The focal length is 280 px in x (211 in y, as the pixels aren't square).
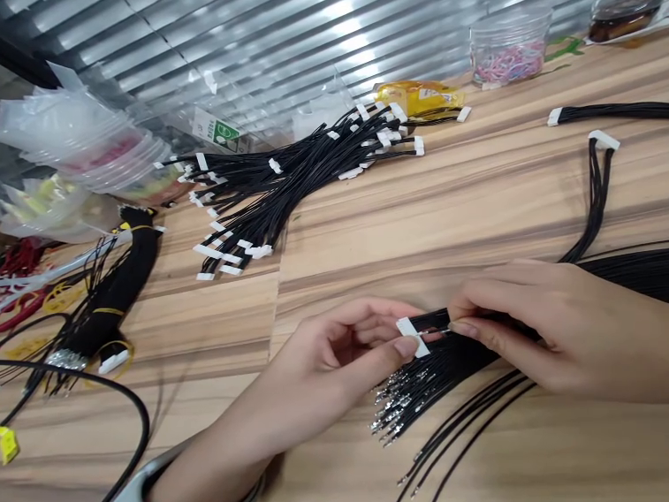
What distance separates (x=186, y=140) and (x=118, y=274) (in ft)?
1.07

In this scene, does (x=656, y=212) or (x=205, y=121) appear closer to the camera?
(x=656, y=212)

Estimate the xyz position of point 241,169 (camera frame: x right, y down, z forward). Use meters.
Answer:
(-0.119, -0.149, 0.405)

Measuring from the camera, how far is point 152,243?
429 millimetres

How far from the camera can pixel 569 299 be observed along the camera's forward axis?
95 millimetres

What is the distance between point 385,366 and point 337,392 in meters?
0.03

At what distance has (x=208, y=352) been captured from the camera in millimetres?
271

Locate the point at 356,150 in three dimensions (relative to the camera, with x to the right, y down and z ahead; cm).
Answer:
(2.7, -14.8, 30.3)

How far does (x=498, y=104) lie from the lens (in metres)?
0.28

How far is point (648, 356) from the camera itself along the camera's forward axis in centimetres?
8.6

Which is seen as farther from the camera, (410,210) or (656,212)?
(410,210)

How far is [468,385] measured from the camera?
15.3 centimetres

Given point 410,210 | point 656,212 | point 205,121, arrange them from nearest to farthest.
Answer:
point 656,212 < point 410,210 < point 205,121

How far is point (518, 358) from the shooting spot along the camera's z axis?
0.12 m

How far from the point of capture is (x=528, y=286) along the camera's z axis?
0.11 m

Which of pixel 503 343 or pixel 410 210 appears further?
pixel 410 210

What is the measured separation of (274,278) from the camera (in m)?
0.28

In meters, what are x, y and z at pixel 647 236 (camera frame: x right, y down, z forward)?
(0.201, -0.012, 0.142)

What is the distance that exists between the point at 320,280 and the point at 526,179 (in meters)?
0.21

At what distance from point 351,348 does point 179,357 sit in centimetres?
17.7

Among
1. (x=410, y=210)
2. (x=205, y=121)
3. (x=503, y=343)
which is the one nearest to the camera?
(x=503, y=343)

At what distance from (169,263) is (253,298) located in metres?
0.17

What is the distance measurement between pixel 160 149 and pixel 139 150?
29mm
